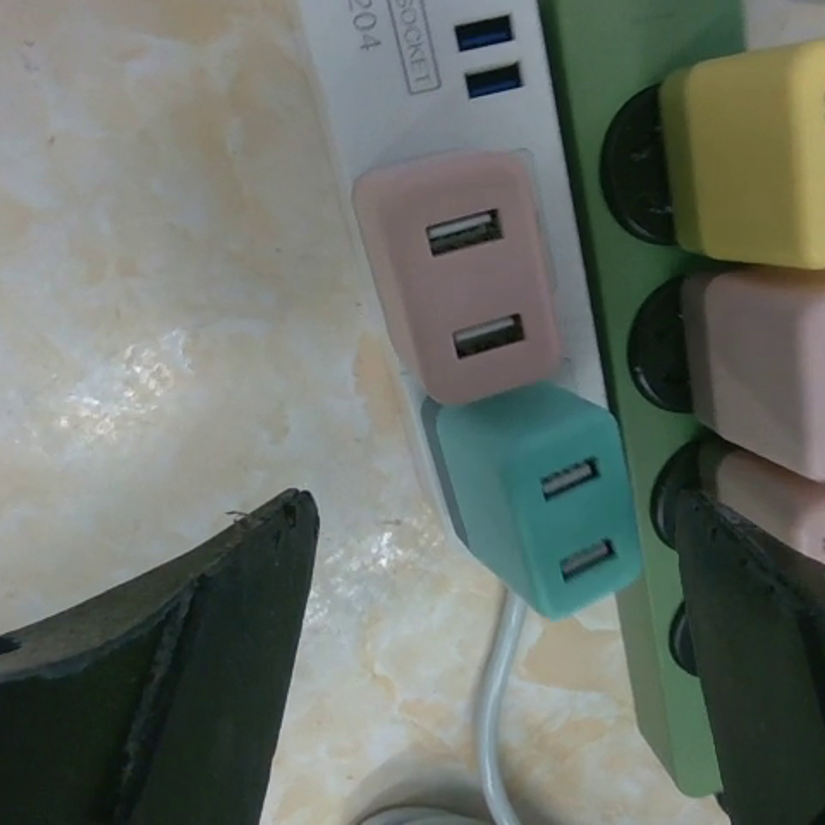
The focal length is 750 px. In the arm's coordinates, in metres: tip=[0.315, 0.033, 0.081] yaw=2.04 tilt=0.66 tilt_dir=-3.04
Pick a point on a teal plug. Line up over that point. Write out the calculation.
Teal plug: at (525, 446)
Where the gripper would land: (493, 508)
Error right in the image ≈ 0.003 m
Error up in the image ≈ 0.017 m
Image right, in the arm's axes = (cos(yaw), sin(yaw)) = (cos(2.04), sin(2.04)) = (-0.452, 0.892)
Image up, in the arm's axes = (-sin(yaw), cos(yaw)) = (-0.892, -0.452)
Move = error right * image right + error up * image up = 0.003 * (-0.452, 0.892) + 0.017 * (-0.892, -0.452) = (-0.017, -0.005) m
New position = tip + move = (0.315, 0.033) + (-0.017, -0.005) = (0.298, 0.028) m
Length of the move = sqrt((-0.017)^2 + (-0.005)^2) = 0.018 m
Already lined up (within 0.02 m)? 0.018 < 0.02, so yes
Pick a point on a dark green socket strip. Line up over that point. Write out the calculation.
Dark green socket strip: at (619, 42)
Where the gripper would land: (493, 508)
Error right in the image ≈ 0.038 m
Error up in the image ≈ 0.095 m
Image right, in the arm's axes = (cos(yaw), sin(yaw)) = (cos(2.04), sin(2.04)) = (-0.452, 0.892)
Image up, in the arm's axes = (-sin(yaw), cos(yaw)) = (-0.892, -0.452)
Move = error right * image right + error up * image up = 0.038 * (-0.452, 0.892) + 0.095 * (-0.892, -0.452) = (-0.102, -0.009) m
New position = tip + move = (0.315, 0.033) + (-0.102, -0.009) = (0.213, 0.024) m
Length of the move = sqrt((-0.102)^2 + (-0.009)^2) = 0.102 m
Already lined up (within 0.02 m)? 0.102 >= 0.02, so no
